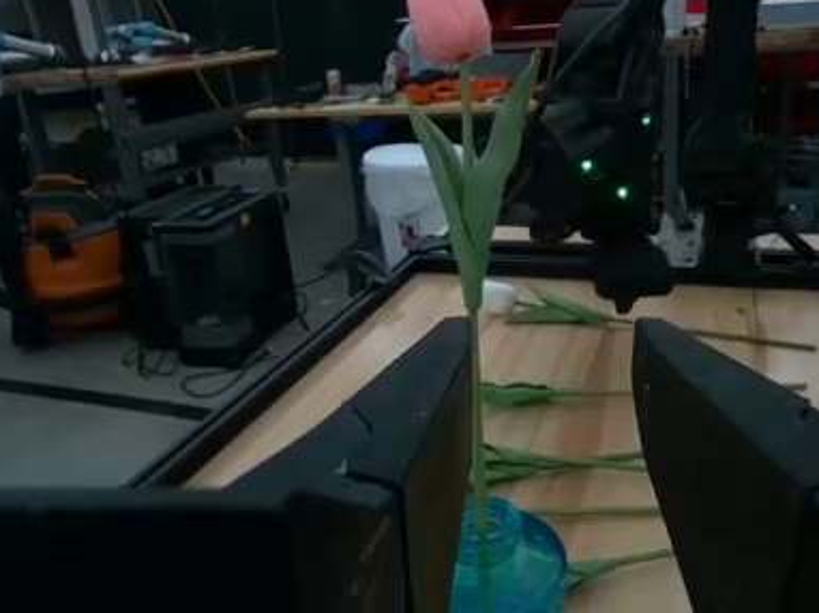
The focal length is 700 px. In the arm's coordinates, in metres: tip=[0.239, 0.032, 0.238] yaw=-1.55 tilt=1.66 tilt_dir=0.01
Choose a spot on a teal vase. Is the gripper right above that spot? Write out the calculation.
Teal vase: pixel (522, 573)
Where the gripper would land: below the image
Offset right in the image ≈ -0.008 m
Offset up in the image ≈ 0.145 m
Image right, in the arm's axes = (cos(yaw), sin(yaw)) = (cos(-1.55), sin(-1.55)) = (0.021, -1.000)
Image up, in the arm's axes = (-sin(yaw), cos(yaw)) = (1.000, 0.021)
Move = offset right × image right + offset up × image up = -0.008 × (0.021, -1.000) + 0.145 × (1.000, 0.021) = (0.145, 0.011) m
Goal = tip + move = (0.239, 0.032) + (0.145, 0.011) = (0.384, 0.043) m
Length of the move = √(0.145² + 0.011²) = 0.145 m
Lined up (within 0.02 m)? 0.145 ≥ 0.02, so no
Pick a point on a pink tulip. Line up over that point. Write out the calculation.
Pink tulip: pixel (449, 16)
Where the gripper would land: below the image
Offset right in the image ≈ -0.030 m
Offset up in the image ≈ 0.206 m
Image right, in the arm's axes = (cos(yaw), sin(yaw)) = (cos(-1.55), sin(-1.55)) = (0.021, -1.000)
Image up, in the arm's axes = (-sin(yaw), cos(yaw)) = (1.000, 0.021)
Move = offset right × image right + offset up × image up = -0.030 × (0.021, -1.000) + 0.206 × (1.000, 0.021) = (0.205, 0.034) m
Goal = tip + move = (0.239, 0.032) + (0.205, 0.034) = (0.444, 0.066) m
Length of the move = √(0.205² + 0.034²) = 0.208 m
Lined up already (within 0.02 m)? 0.208 ≥ 0.02, so no
